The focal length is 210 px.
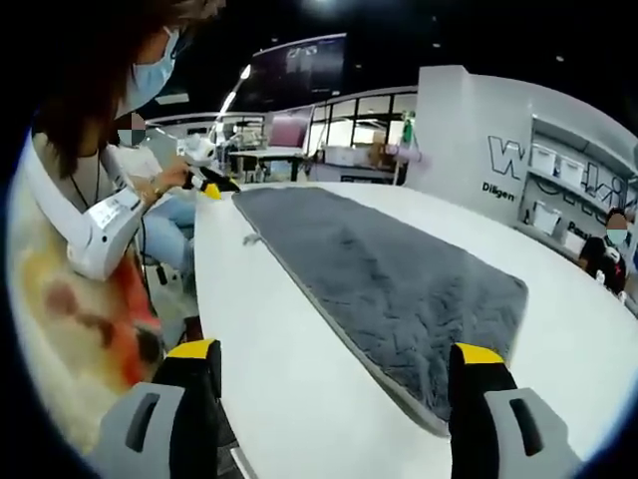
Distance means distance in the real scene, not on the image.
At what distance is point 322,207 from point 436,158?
2.69 m

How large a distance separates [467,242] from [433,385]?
0.41 meters

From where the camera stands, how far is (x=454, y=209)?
2.811ft

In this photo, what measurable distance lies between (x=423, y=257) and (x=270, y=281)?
22.3 cm

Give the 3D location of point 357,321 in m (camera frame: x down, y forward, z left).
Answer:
(0.064, 0.176, -0.023)

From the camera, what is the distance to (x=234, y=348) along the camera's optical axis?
0.14m

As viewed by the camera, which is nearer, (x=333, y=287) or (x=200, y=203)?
(x=333, y=287)

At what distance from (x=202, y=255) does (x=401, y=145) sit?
2.65m

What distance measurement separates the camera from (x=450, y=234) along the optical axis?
469mm

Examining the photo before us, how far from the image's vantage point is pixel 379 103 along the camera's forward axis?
11.766ft

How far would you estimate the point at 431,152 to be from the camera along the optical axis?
8.113 ft

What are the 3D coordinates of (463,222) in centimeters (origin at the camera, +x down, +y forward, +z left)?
(-9.3, 62.5, -45.7)

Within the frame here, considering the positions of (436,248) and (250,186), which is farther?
(250,186)

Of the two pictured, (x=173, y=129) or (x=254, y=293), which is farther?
(x=173, y=129)

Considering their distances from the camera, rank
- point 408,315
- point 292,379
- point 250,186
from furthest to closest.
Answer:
point 250,186 → point 408,315 → point 292,379

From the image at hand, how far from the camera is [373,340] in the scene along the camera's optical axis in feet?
0.52

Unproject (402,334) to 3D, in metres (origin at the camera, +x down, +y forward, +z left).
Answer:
(0.073, 0.163, -0.061)

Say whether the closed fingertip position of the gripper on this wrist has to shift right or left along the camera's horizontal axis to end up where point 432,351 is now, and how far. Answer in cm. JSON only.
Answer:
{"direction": "right", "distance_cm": 7.1}

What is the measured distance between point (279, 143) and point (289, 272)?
98.7 cm

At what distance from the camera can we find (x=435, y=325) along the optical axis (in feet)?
0.56

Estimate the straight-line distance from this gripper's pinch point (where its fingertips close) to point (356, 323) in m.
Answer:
0.05

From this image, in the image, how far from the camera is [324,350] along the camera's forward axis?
150mm

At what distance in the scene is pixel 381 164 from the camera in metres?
2.84

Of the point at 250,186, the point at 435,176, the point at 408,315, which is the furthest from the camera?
the point at 435,176

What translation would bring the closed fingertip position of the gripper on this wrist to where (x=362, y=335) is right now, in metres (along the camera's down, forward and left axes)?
(0.016, 0.034, -0.014)

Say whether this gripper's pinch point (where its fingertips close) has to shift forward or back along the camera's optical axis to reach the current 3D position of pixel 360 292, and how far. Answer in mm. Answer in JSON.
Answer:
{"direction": "forward", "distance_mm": 88}

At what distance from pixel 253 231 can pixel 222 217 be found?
0.377 ft
